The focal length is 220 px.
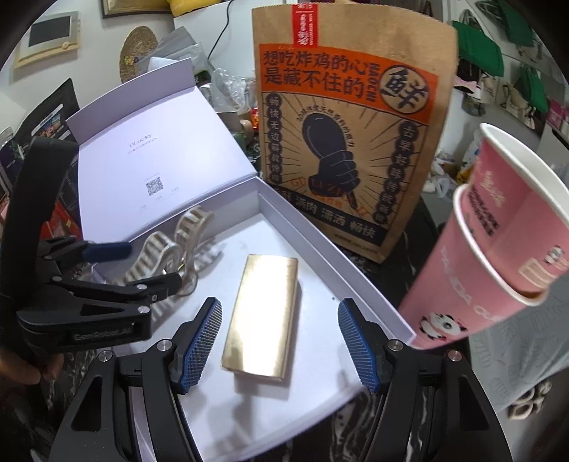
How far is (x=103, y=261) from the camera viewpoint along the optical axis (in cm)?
16.2

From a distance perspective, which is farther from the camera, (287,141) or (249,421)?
(287,141)

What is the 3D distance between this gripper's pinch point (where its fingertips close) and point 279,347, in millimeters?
37

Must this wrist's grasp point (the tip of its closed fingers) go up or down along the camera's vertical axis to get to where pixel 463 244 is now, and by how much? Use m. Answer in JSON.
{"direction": "up", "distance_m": 0.036}

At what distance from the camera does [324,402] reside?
5.49 inches

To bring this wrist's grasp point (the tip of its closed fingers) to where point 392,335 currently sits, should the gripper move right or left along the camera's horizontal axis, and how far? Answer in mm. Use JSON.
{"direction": "right", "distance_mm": 84}

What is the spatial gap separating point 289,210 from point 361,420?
0.203 metres

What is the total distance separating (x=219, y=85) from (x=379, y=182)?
1.104 feet

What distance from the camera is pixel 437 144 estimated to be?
112 mm

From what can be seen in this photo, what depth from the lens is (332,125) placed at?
0.496 feet

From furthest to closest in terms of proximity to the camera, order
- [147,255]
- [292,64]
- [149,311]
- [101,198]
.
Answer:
1. [101,198]
2. [147,255]
3. [292,64]
4. [149,311]

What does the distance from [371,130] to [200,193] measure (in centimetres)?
17.6

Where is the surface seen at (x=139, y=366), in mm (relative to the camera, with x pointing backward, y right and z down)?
(-63, -55, 49)

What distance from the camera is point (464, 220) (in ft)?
0.256

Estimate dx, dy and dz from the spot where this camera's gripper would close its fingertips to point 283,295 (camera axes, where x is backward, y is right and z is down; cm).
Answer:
(-3.5, 0.2, 0.4)

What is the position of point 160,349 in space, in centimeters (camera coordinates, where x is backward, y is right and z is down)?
(-7.0, -4.7, 4.2)

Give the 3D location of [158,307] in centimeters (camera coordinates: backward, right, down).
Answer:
(-20.3, -13.2, 7.0)

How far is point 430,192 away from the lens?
1.351 meters

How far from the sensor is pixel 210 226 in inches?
9.66

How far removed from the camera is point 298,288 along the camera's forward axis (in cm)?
20.8

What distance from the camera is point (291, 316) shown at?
6.15 inches

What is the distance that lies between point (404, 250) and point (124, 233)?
0.316 metres

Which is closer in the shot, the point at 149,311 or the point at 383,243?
the point at 149,311

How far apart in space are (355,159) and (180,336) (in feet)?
0.550

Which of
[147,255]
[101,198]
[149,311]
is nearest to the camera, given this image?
[149,311]

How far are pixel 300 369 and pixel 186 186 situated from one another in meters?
0.213
